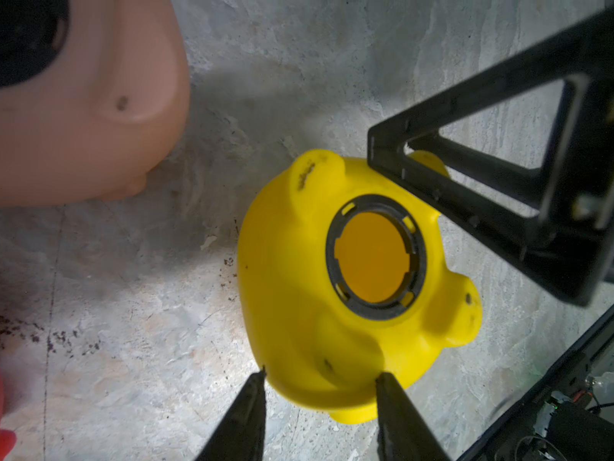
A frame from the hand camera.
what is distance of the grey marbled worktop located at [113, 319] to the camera Roughly 15.0 centimeters.
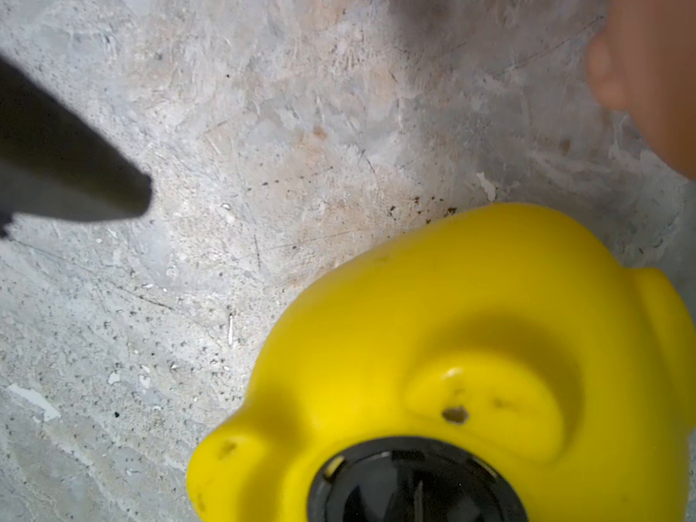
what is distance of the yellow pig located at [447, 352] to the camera Roughly 7.4 centimeters.
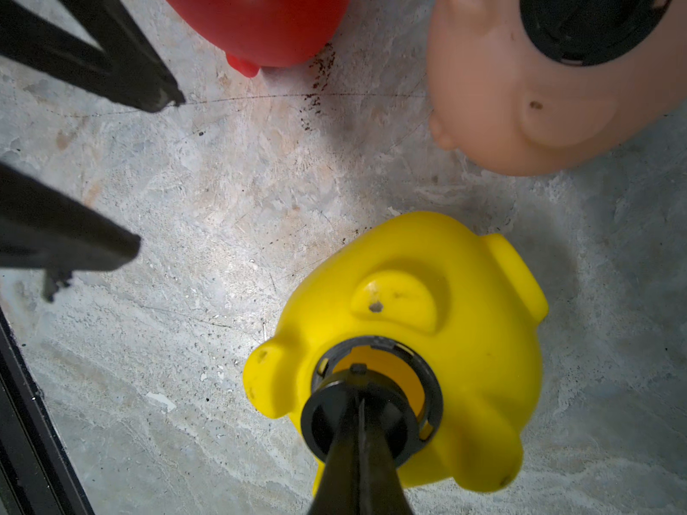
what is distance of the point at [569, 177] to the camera Roughly 17.7 centimeters.
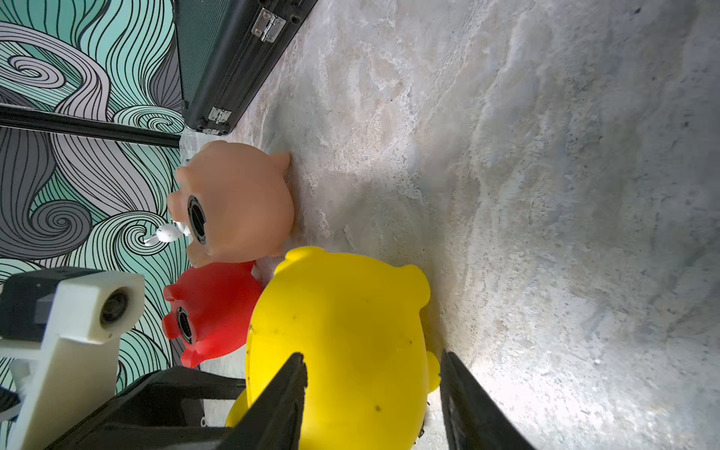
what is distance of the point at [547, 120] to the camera Roughly 12.7 centimeters.
